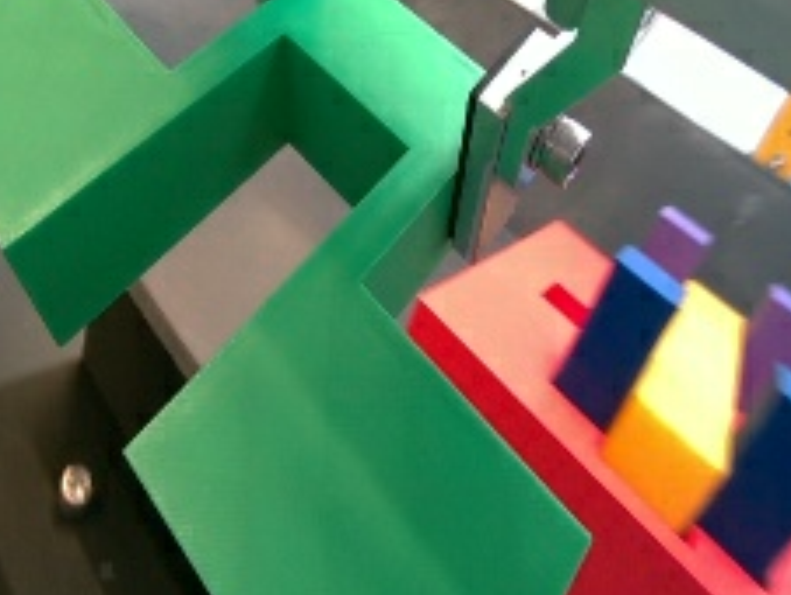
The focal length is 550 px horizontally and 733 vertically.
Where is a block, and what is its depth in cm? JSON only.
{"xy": [673, 435], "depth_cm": 21.9}
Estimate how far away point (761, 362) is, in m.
0.324
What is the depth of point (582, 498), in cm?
23.0
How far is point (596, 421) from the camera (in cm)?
25.3
